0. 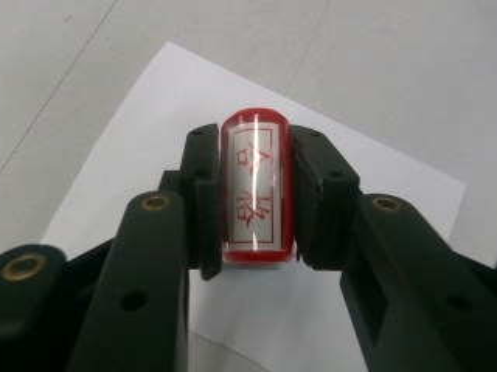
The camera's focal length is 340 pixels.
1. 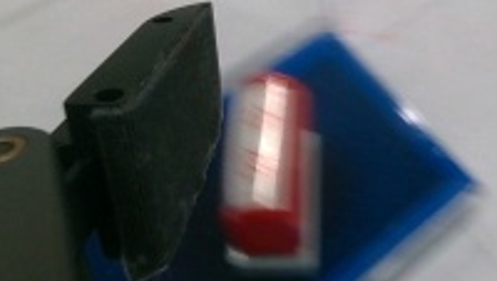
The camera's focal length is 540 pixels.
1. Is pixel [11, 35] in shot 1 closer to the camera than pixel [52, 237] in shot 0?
no
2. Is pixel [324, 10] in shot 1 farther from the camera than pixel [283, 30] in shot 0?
yes
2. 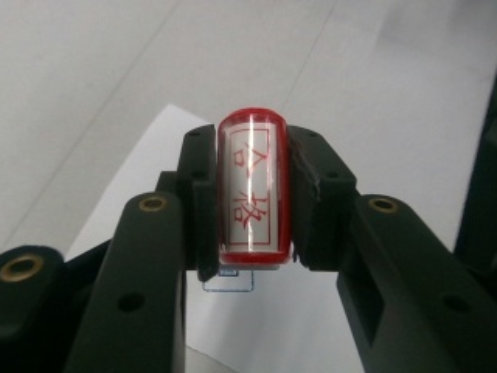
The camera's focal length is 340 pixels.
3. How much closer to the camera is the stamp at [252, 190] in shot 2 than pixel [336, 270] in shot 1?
7.2cm
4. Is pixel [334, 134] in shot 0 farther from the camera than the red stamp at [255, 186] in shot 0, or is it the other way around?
pixel [334, 134] in shot 0
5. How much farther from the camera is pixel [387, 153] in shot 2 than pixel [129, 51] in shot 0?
4.2cm
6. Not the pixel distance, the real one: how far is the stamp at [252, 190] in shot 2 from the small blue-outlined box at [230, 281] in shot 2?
7.4cm
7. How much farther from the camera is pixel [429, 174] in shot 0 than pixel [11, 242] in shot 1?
8.5cm
